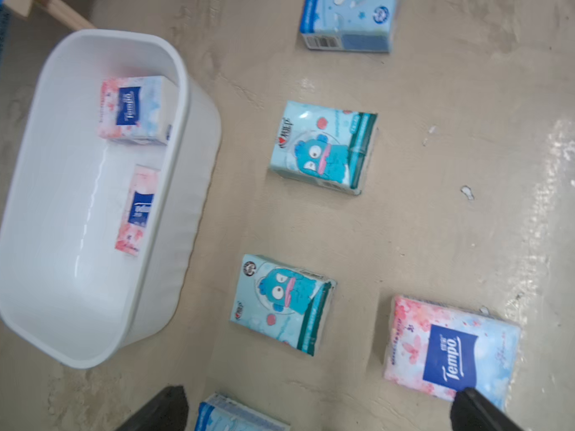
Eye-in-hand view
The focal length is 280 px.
[request] If you put the white storage box located at (82, 297) next to the tissue pack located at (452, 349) on a table, which would be longer?
[reply] The white storage box.
[request] Look at the pink packet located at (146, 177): is the tissue pack to its left or its right in the photo?
[reply] Right.
[request] Which way does the white storage box located at (82, 297) need to move, left or right, to be horizontally centred in the photo?
[reply] Right.
[request] Which way does the pink packet have to go in the picture to reach the white storage box located at (82, 297)? Up or down?
[reply] Down.
[request] vertically in the picture, does the tissue pack go down or up to reach the pink packet?
[reply] Up.
[request] to bring the white storage box located at (82, 297) to the tissue pack, closer to camera or farther from camera?
[reply] Closer.
